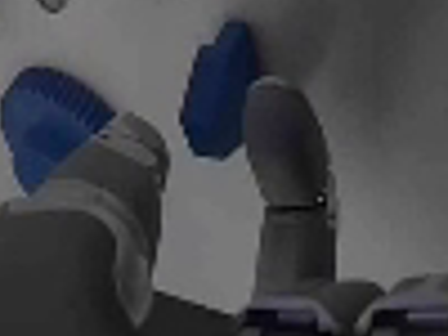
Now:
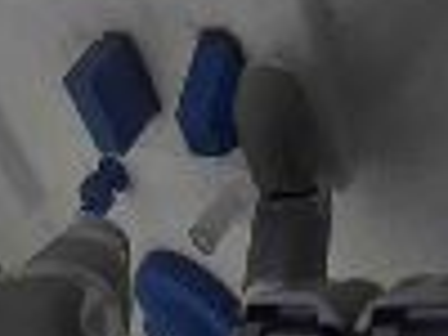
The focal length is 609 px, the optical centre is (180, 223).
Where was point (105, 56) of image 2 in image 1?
out of view
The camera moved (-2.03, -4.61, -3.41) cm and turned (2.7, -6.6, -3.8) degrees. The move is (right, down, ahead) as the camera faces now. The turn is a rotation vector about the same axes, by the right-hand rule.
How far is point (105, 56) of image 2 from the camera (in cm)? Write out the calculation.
Same point in image 1: out of view, so can't triangulate
Depth ≈ 15.6 cm
